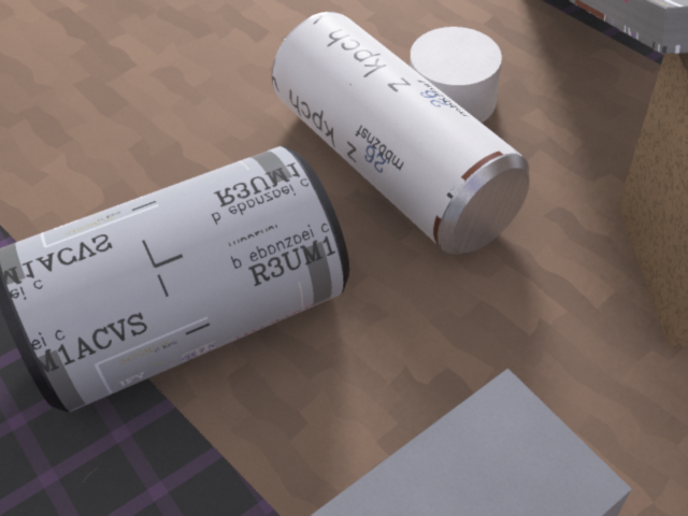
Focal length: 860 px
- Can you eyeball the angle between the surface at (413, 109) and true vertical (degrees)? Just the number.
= 82
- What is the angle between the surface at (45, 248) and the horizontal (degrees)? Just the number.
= 12
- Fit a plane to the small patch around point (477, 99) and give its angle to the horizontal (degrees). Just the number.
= 90
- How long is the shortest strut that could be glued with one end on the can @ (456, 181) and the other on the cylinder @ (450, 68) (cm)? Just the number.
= 0.6
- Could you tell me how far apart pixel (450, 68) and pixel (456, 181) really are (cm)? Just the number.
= 9.8
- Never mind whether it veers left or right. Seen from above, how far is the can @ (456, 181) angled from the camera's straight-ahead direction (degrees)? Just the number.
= 33
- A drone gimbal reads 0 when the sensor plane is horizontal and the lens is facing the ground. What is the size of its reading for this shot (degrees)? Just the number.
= 39
